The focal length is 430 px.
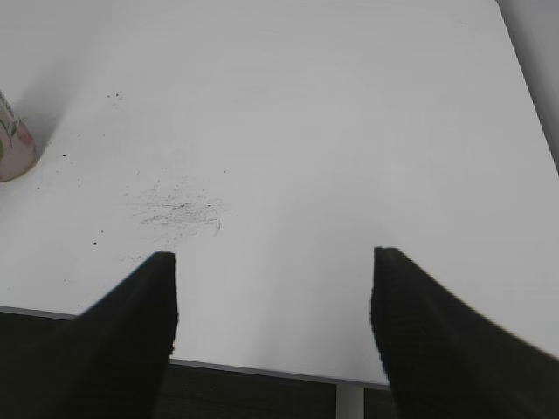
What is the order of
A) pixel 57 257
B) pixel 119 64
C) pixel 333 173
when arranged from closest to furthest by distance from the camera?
1. pixel 57 257
2. pixel 333 173
3. pixel 119 64

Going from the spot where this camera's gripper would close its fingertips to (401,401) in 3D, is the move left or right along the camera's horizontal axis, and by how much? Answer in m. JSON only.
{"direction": "right", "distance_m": 0.029}

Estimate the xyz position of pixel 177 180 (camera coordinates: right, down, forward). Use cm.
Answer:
(-10.5, -1.3, 43.4)

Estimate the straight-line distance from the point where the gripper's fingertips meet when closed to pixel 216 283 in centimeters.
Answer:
26.1

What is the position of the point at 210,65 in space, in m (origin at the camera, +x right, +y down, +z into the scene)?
(-0.090, -0.161, 0.539)

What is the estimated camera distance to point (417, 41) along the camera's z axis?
576mm

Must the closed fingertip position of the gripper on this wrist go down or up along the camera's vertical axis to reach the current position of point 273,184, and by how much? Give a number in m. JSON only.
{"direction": "up", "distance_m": 0.034}

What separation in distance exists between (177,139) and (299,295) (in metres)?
0.22

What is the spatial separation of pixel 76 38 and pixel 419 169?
0.46 metres

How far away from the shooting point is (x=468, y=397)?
0.07 meters

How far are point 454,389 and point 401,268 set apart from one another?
0.114 feet

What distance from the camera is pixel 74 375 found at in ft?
0.21

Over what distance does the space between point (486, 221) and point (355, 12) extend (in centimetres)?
35.6

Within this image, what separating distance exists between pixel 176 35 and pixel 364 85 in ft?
0.84

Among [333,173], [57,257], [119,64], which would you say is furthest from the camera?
[119,64]

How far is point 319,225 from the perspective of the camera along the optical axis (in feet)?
1.33

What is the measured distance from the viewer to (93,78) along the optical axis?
1.697 ft

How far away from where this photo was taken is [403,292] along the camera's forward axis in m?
0.10

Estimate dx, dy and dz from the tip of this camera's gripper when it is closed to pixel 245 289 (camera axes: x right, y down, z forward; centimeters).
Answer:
(-2.9, 5.7, 24.7)

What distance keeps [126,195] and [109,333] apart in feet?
1.20

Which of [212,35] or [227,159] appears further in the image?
[212,35]

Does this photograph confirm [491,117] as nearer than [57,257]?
No

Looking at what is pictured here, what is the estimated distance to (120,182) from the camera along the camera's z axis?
0.43 meters

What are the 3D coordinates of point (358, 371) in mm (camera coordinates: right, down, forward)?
(60, 138, 333)

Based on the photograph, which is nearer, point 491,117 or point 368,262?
point 368,262

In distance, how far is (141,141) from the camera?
18.19 inches

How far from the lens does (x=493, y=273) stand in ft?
1.26
